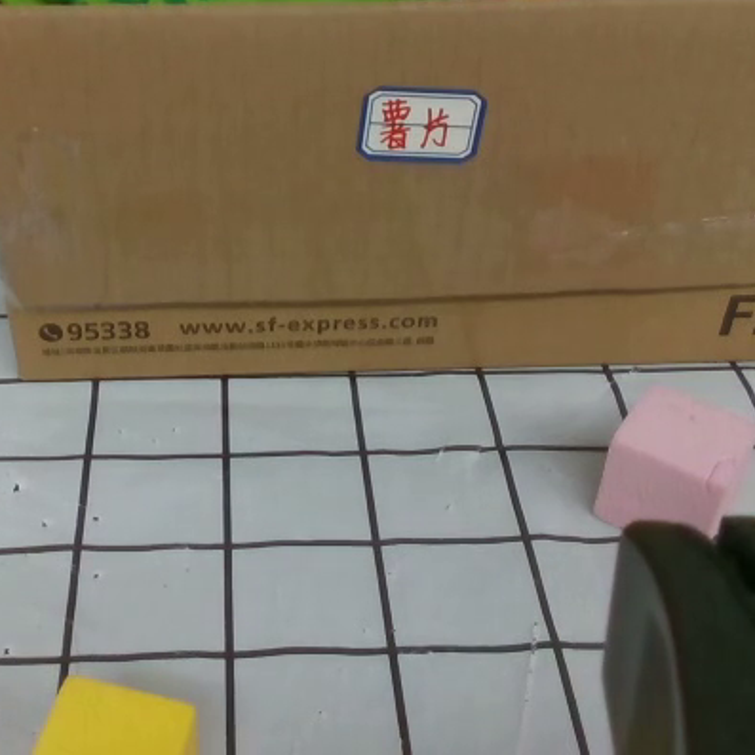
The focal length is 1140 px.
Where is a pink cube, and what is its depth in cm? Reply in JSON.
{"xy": [676, 461], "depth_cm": 35.5}
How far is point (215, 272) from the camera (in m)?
0.400
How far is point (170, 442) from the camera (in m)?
0.412
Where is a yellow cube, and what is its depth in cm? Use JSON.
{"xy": [118, 721], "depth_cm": 28.7}
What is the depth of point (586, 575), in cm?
36.4
